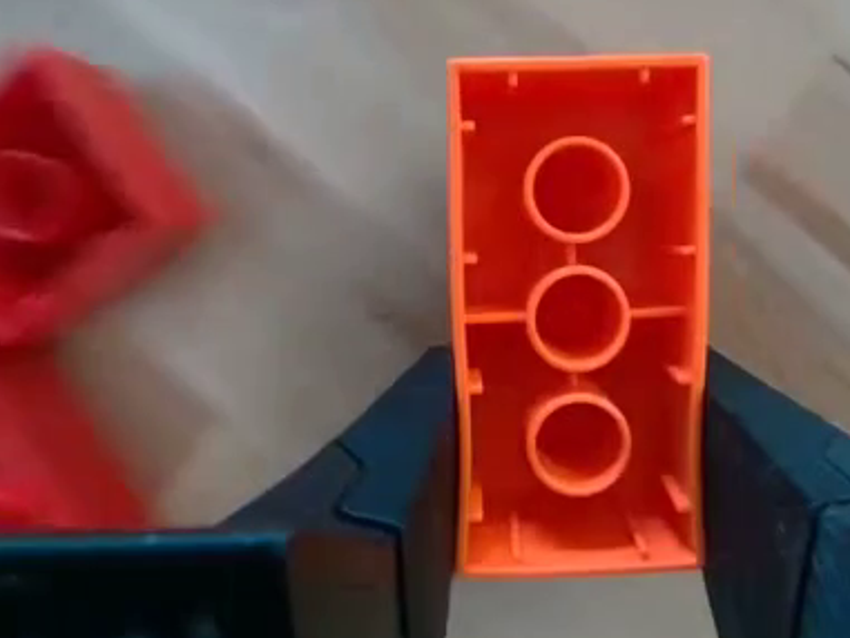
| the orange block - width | 0.03 m |
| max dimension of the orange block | 0.06 m |
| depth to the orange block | 0.09 m |
